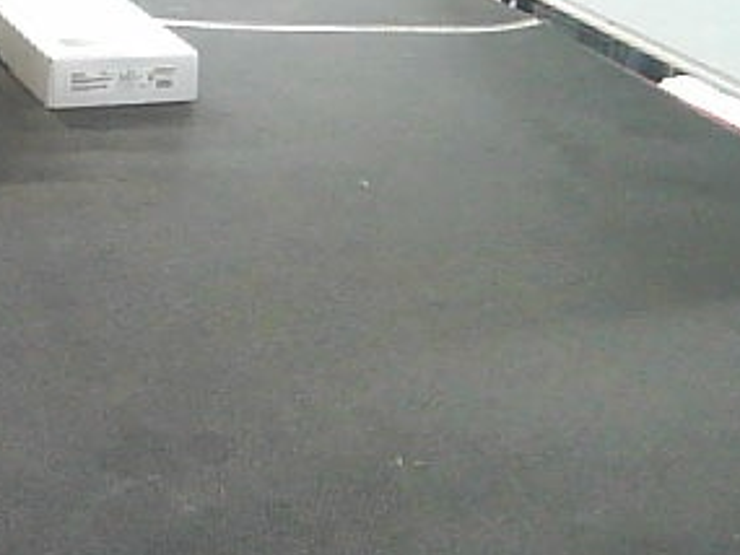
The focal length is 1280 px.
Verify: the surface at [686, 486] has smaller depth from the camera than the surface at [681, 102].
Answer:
Yes
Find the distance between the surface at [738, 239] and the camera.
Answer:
Approx. 104.7cm
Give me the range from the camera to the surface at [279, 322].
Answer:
Approx. 81.4cm
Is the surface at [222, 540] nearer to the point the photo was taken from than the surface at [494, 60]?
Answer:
Yes
